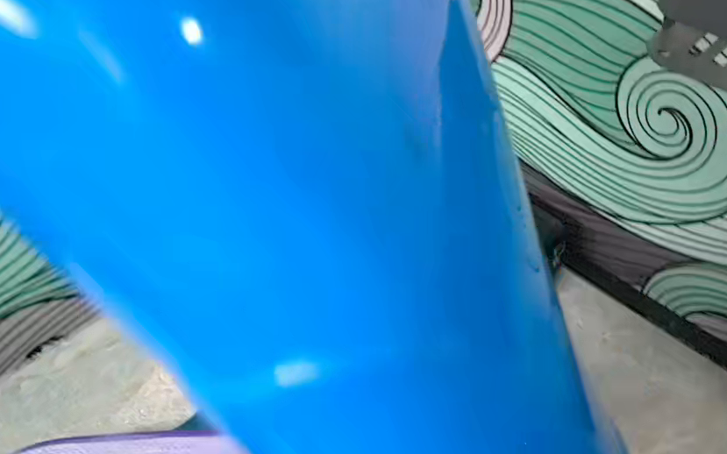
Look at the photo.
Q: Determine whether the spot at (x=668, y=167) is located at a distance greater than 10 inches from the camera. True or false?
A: true
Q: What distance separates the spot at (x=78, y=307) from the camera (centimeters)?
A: 71.3 centimeters
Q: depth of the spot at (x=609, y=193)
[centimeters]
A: 54.5 centimeters
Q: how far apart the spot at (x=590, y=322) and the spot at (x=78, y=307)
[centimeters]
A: 53.2 centimeters
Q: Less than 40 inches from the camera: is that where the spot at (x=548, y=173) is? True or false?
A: true
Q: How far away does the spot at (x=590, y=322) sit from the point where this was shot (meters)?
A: 0.558 meters
